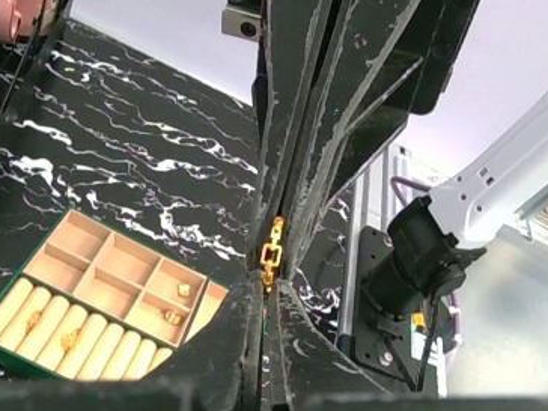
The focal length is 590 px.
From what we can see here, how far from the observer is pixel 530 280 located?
836 millimetres

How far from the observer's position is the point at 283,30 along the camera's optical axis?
0.475ft

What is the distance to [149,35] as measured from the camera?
0.801 meters

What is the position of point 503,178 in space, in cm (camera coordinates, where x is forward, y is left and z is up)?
(51.3, -20.1, 2.4)

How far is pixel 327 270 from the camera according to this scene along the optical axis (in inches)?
26.52

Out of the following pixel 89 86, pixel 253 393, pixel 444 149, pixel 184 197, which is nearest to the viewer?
pixel 253 393

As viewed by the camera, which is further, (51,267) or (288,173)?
(51,267)

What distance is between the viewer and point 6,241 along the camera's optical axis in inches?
20.47

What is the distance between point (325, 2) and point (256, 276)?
0.068m

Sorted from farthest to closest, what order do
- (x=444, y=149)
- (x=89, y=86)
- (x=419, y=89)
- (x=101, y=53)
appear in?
(x=444, y=149)
(x=101, y=53)
(x=89, y=86)
(x=419, y=89)

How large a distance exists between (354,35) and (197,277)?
44.2 cm

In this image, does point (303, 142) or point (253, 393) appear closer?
point (253, 393)

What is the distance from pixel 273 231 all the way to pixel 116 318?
38.2 cm

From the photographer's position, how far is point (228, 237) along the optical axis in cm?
63.8

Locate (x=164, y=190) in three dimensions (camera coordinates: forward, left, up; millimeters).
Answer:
(641, 119, 16)

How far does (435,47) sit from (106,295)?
16.30 inches

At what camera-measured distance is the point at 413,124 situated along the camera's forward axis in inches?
35.10

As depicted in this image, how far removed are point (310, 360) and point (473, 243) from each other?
49.8cm

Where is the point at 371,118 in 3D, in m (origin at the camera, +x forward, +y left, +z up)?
(0.187, -0.031, 0.028)

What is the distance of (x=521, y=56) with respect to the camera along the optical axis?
31.65 inches

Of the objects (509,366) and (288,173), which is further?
(509,366)

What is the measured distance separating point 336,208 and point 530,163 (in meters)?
0.294

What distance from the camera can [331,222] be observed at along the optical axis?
2.391ft
